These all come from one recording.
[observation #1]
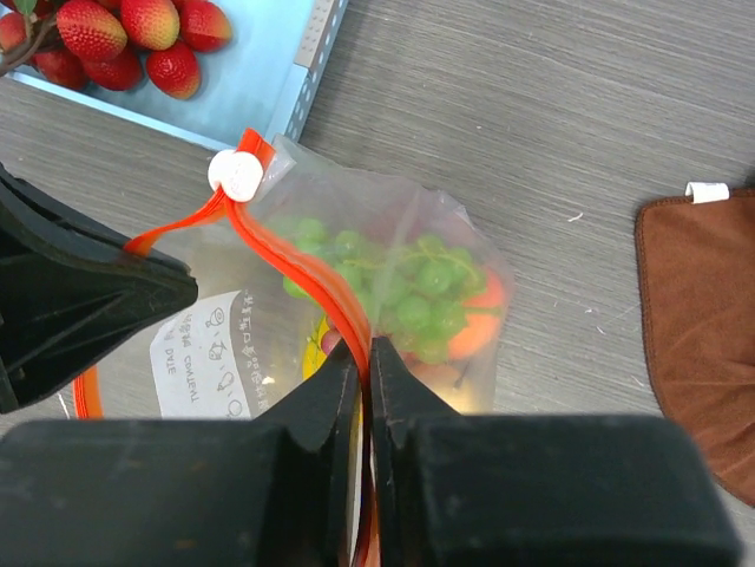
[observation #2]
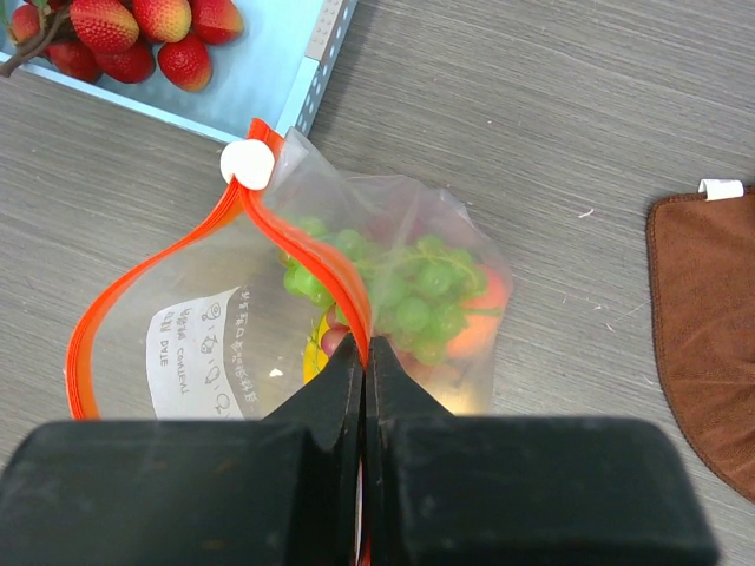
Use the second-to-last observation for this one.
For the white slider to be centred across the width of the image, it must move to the right.
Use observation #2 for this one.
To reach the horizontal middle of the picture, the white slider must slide right.
